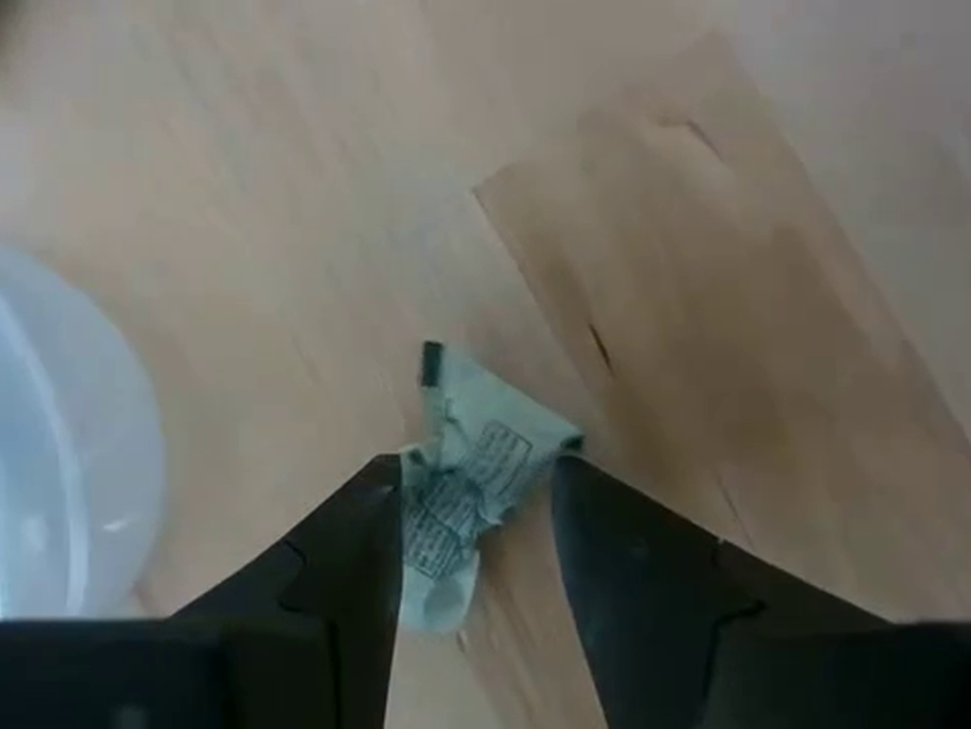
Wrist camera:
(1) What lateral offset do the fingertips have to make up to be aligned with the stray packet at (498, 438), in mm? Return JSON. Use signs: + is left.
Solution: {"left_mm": -3}
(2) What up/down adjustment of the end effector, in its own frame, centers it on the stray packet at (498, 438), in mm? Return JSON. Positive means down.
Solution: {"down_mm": -8}
